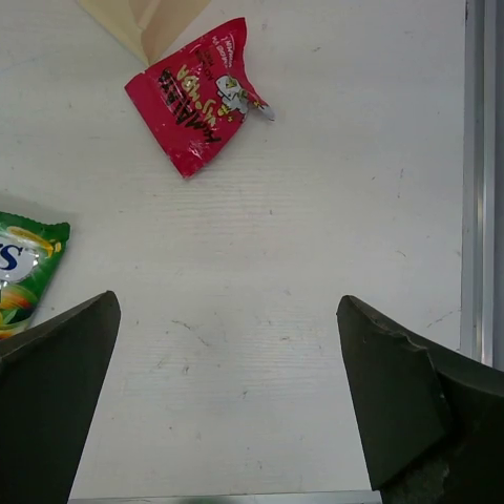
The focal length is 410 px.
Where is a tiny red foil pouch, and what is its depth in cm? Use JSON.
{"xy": [194, 95], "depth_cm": 30.8}
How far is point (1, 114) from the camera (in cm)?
31.5
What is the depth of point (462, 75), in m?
0.336
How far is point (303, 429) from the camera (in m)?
0.338
